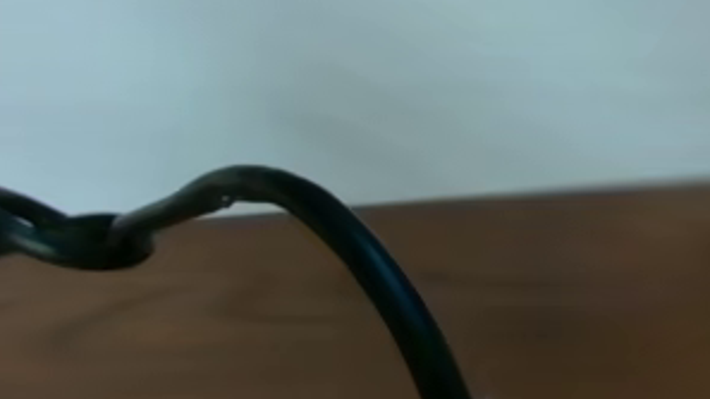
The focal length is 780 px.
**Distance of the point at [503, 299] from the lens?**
69 cm

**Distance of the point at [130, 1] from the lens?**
53 cm

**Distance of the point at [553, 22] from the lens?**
58 cm

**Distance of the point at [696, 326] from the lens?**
68 cm

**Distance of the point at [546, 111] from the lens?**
66 cm

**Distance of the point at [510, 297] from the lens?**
69 cm

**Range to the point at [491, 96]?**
63 cm

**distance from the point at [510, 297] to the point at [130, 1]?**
39 cm

